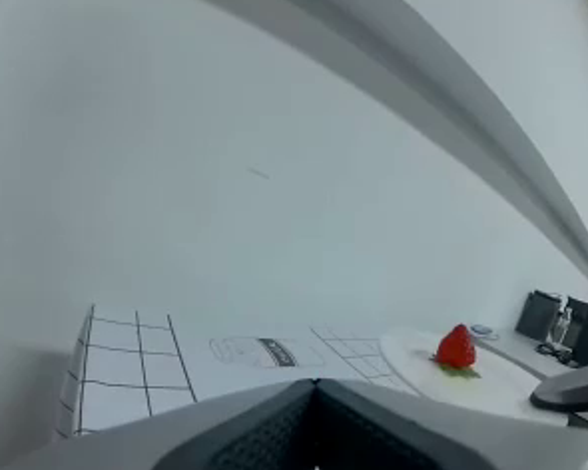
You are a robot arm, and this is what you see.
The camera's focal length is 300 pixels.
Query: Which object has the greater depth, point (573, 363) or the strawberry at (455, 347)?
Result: Point (573, 363).
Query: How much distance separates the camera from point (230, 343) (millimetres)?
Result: Approximately 461 millimetres.
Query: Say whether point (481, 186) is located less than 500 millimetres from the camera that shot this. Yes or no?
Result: no
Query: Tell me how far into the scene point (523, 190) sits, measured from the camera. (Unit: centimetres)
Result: 110.0 centimetres.
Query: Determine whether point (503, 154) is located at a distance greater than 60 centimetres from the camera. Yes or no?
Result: yes
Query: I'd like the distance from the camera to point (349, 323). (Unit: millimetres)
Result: About 757 millimetres.
